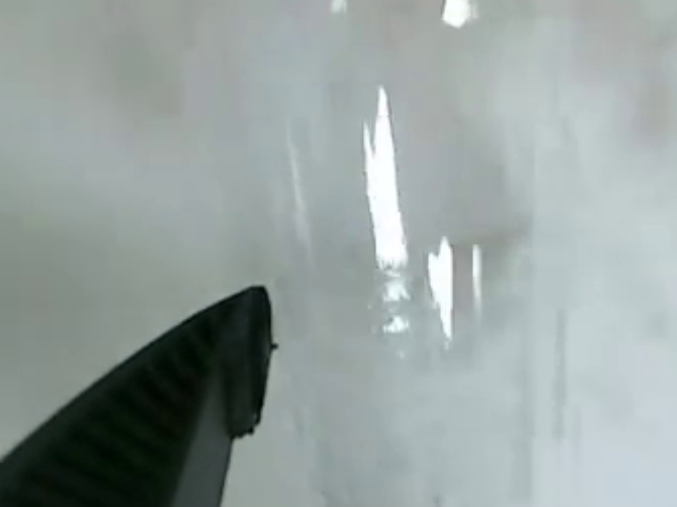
### Could you estimate how far the spot at (425, 106) is from the camera?
14.3 cm

### Could you estimate how far the spot at (372, 106) is from the camera?
14.3 cm

### Could you estimate how far the spot at (574, 350) is from the camera?
17.1 cm

### Could you estimate how far the spot at (597, 378) is from the camera?
17.5 cm

### Could you estimate how far the spot at (37, 499) is from the camera?
9.2 cm

### Could you estimate how far the spot at (508, 366) is from the camera?
17.4 cm

### Work out how far the spot at (625, 505) is from the camera's viewpoint.
19.4 cm

### How far from the spot at (37, 499) is the spot at (625, 505)?
13.8 cm

